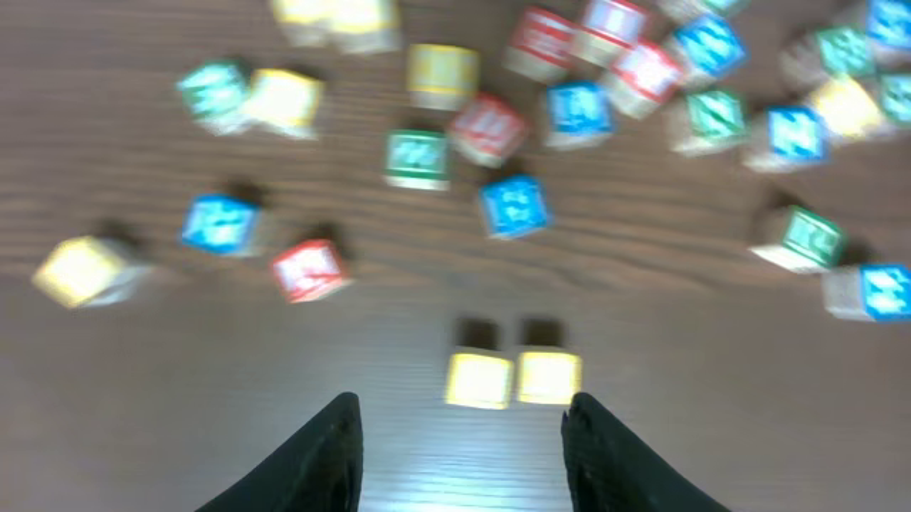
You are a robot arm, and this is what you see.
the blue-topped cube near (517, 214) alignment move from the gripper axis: 3.6 centimetres right, 2.8 centimetres down
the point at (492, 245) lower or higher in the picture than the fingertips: higher
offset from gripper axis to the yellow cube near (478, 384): 1.2 centimetres right, 11.7 centimetres down
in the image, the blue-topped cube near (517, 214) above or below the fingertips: above
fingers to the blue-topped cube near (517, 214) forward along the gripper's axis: 19.3 centimetres
